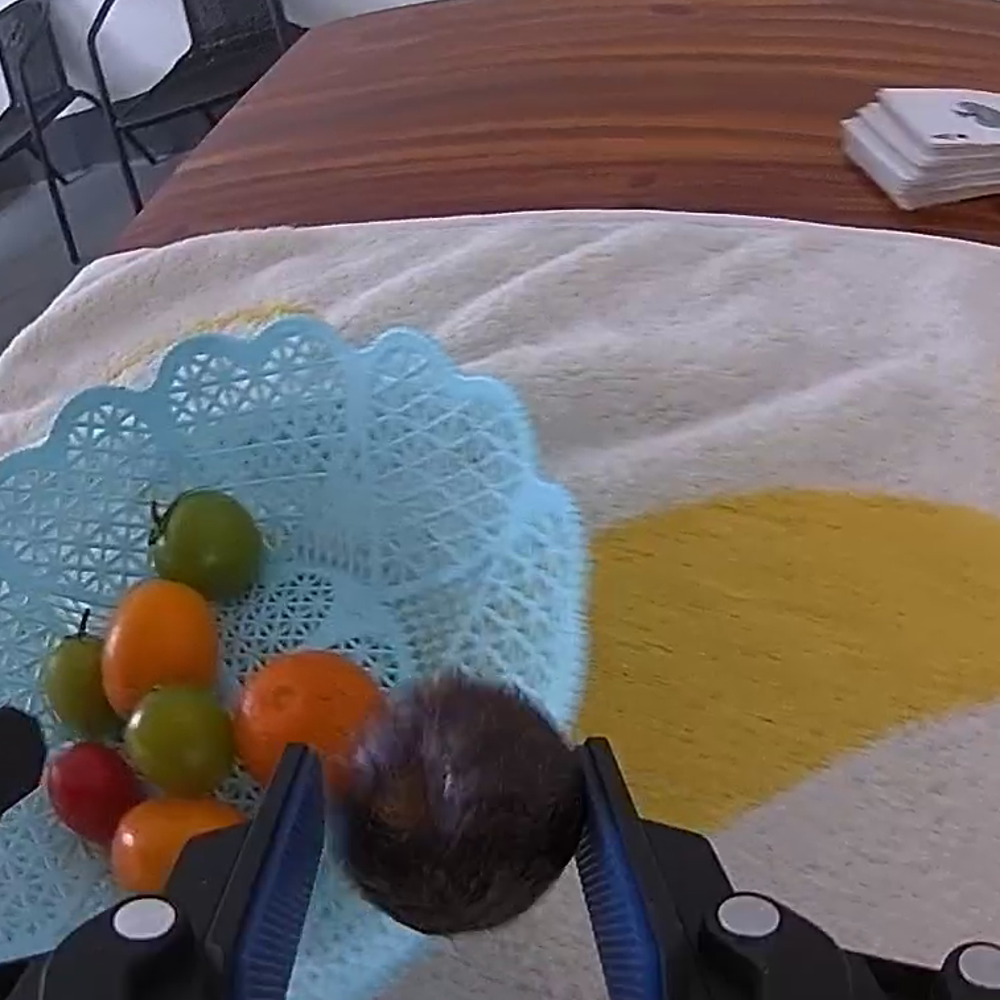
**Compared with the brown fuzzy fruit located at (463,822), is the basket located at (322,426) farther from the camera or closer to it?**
farther

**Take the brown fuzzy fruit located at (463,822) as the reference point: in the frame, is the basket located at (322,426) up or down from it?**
up

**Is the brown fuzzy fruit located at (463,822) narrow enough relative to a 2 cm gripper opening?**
No.

